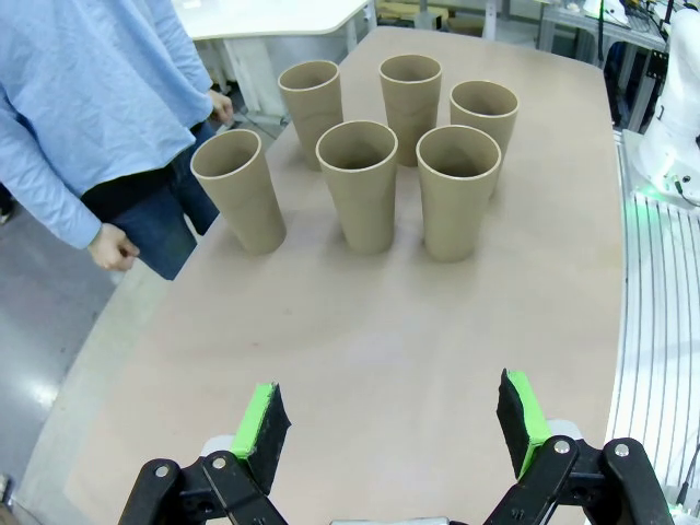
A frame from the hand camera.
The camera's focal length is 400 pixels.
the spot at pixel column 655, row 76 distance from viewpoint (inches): 52.4
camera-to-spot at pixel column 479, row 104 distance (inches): 18.8
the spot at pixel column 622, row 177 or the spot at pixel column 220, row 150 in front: spot at pixel column 220, row 150
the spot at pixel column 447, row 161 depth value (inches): 17.3
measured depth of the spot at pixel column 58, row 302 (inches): 65.9
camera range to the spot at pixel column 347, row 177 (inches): 15.4
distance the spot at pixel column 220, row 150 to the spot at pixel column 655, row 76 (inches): 78.9
